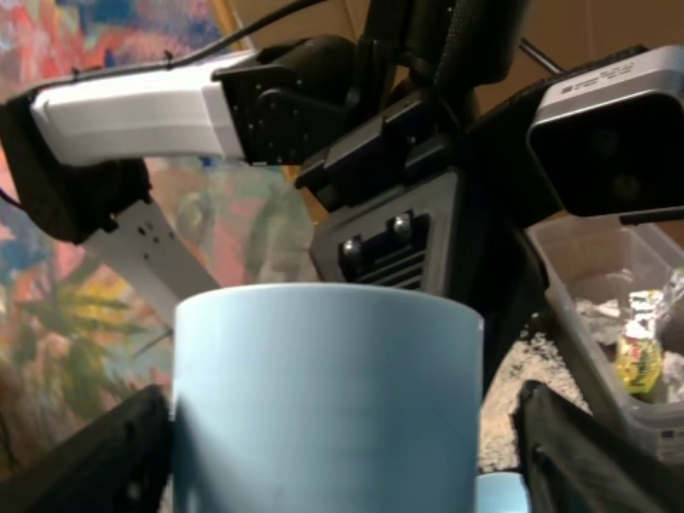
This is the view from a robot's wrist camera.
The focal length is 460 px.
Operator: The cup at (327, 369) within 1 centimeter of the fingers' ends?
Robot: No
